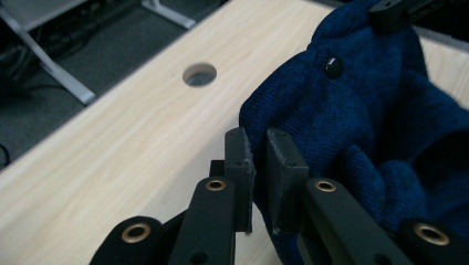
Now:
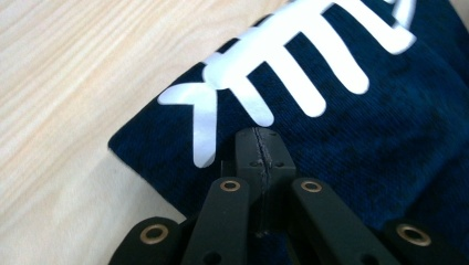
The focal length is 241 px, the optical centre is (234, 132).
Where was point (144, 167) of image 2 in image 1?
out of view
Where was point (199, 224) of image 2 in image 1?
on the gripper
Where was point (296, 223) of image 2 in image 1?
on the gripper
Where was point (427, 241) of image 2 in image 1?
on the gripper
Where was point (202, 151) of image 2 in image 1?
out of view
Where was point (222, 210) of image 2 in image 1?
on the gripper
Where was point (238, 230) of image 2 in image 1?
on the gripper
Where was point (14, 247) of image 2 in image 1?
out of view
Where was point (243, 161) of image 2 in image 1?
on the gripper
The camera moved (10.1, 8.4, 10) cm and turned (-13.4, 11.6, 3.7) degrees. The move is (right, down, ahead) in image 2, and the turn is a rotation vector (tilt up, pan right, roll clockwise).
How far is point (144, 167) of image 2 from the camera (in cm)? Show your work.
In image 1: out of view, so can't triangulate
Estimated depth ≈ 10.1 cm
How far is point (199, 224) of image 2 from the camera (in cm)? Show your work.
In image 1: it moves with the camera, so can't triangulate
Estimated depth ≈ 5.6 cm
